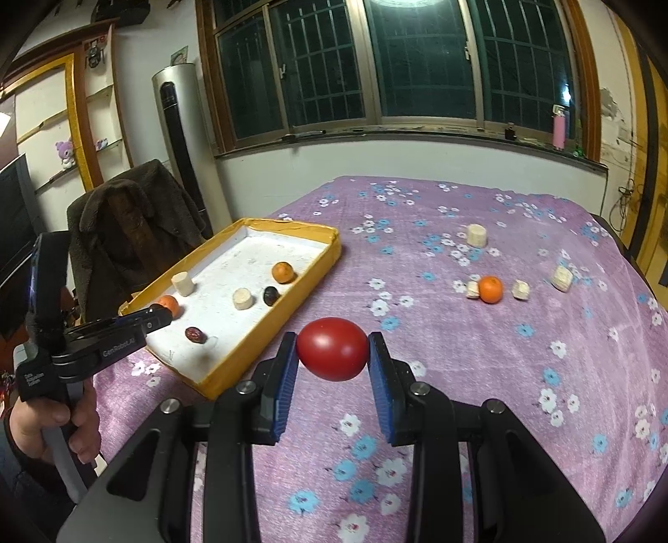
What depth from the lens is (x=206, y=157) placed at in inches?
64.50

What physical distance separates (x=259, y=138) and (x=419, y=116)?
1.17 m

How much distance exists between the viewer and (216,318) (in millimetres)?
320

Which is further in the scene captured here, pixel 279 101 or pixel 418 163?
pixel 279 101

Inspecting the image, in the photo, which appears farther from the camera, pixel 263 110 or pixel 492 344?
pixel 263 110

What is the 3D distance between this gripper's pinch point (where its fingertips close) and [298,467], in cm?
12.4

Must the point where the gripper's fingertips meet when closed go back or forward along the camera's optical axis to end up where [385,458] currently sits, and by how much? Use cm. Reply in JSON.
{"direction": "forward", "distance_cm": 3.0}

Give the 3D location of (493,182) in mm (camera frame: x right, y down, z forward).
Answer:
(827, -472, 1058)

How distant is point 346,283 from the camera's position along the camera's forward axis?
0.35 metres

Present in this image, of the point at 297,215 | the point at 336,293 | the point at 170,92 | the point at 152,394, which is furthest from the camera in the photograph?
the point at 170,92

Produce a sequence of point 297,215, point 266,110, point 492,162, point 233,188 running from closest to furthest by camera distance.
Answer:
point 297,215
point 492,162
point 266,110
point 233,188

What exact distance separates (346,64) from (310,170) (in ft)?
2.54

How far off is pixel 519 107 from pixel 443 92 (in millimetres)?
455

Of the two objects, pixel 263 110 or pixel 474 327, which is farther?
pixel 263 110

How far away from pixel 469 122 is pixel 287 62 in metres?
1.26

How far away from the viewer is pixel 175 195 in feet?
3.05

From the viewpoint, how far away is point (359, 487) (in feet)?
0.47

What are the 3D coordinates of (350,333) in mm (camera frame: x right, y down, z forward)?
(8, 23, 101)

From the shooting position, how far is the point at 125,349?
13.3 centimetres

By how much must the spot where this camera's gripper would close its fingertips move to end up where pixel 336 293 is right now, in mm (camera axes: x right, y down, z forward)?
(6, -12, 209)

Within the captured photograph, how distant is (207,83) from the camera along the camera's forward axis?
1443 millimetres

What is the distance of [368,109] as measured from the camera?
126.0 cm

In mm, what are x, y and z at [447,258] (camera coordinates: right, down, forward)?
(177, -25, 362)

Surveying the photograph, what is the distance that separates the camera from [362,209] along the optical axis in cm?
55.7

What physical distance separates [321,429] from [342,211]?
1.522 ft

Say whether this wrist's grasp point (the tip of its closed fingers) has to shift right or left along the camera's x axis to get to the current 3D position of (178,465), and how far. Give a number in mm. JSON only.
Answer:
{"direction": "left", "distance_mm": 38}

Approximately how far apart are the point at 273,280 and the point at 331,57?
1658mm
